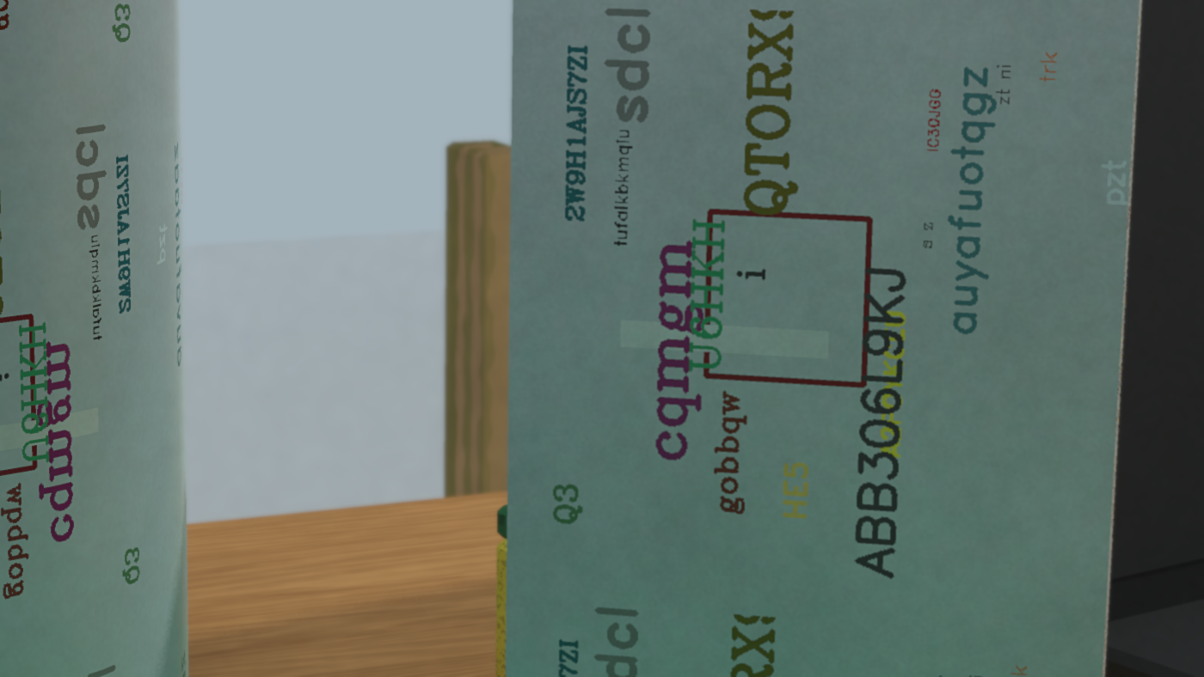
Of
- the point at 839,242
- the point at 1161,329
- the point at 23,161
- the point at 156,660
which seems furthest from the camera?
the point at 1161,329

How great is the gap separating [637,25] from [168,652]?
0.125m

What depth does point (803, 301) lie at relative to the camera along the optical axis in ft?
1.457

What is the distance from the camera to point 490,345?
2.190 metres

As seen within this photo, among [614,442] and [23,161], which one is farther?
[614,442]

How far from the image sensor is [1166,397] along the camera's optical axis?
581 millimetres

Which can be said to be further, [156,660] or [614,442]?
[614,442]

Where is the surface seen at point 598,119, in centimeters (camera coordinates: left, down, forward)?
(0.1, -3.5, 44.5)

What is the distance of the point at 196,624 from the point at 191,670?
0.102ft

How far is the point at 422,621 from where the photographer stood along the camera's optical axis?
0.605 meters

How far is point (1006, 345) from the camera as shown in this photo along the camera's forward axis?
0.439 meters

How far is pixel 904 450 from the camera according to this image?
1.461ft

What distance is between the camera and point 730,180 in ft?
1.452

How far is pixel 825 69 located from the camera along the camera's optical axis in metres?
0.436

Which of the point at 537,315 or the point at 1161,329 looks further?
the point at 1161,329

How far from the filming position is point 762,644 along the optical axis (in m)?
0.456

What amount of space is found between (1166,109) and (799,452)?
170 mm

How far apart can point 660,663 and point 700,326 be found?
57mm

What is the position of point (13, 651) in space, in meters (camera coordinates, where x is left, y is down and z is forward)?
(0.075, 0.040, 0.361)

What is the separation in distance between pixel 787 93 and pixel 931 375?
0.050 m

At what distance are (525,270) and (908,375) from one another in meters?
0.063

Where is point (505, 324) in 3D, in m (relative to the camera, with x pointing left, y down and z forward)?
(0.075, -0.011, 2.191)

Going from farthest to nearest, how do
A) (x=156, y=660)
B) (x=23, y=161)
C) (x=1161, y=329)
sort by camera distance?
(x=1161, y=329)
(x=156, y=660)
(x=23, y=161)
